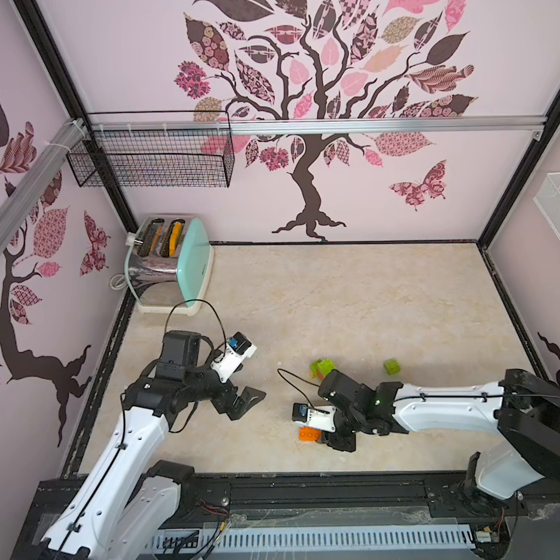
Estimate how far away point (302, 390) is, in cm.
73.6
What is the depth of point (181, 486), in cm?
64.2
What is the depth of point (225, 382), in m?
0.686
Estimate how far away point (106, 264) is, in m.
1.062
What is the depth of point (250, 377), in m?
0.935
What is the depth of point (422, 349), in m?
1.010
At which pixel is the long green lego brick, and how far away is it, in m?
(321, 369), 0.820 m
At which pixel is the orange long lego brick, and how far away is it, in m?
(306, 434), 0.832 m
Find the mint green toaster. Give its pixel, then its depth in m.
(169, 261), 0.951 m
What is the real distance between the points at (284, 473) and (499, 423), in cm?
51.4
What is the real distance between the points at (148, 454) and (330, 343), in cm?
57.9
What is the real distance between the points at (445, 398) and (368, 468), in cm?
35.9
